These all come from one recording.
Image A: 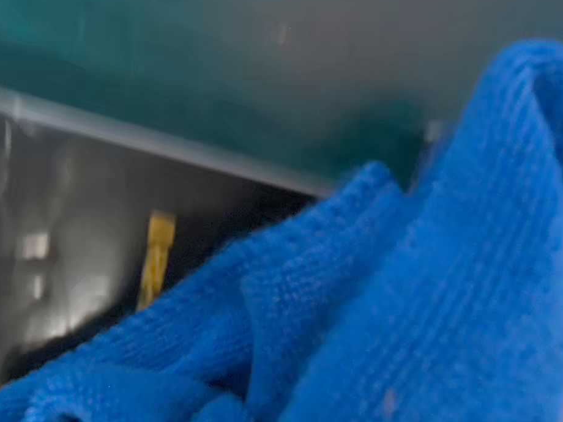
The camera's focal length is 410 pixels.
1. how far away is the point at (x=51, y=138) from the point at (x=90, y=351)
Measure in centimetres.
about 4.4 cm
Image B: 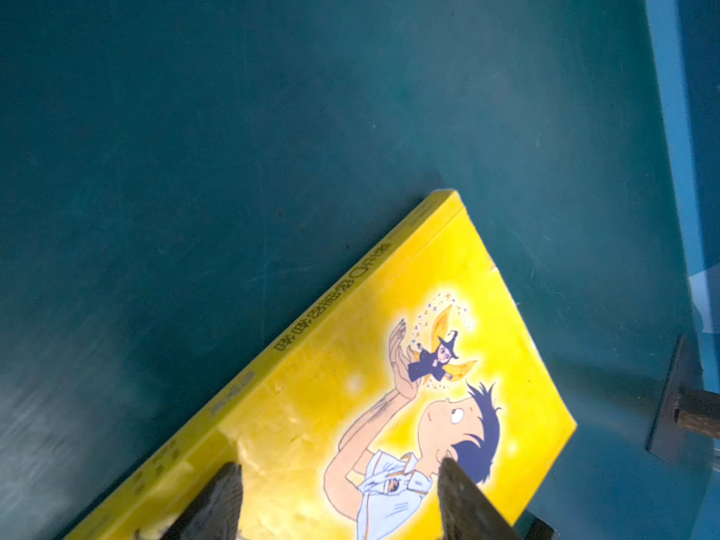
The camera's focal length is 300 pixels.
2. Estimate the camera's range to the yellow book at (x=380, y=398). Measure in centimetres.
about 11.6 cm
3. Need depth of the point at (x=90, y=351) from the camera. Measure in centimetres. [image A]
about 7.5 cm
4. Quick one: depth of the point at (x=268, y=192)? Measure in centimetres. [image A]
about 9.7 cm
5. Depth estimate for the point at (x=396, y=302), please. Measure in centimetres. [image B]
about 11.8 cm
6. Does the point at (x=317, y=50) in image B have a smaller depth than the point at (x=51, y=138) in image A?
no
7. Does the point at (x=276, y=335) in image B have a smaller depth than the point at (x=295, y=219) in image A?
no
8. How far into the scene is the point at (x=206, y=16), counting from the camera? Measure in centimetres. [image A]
about 9.6 cm
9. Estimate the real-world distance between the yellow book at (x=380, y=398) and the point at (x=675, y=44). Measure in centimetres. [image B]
about 34.4 cm
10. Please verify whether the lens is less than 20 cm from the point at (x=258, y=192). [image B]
yes
